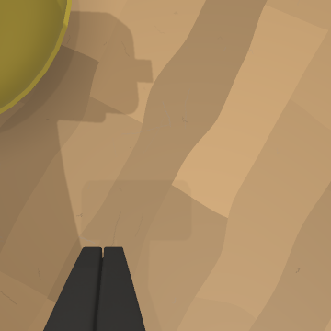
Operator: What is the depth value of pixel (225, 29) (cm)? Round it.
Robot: Roughly 25 centimeters.
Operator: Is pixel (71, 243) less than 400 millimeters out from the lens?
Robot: yes
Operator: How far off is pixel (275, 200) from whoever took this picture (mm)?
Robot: Pixel (275, 200) sits about 240 millimeters away.
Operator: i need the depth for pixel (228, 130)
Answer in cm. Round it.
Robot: Its depth is about 24 centimeters.
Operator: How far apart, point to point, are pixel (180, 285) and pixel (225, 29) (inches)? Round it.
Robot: About 7 inches apart.
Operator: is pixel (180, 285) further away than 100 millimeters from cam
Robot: yes
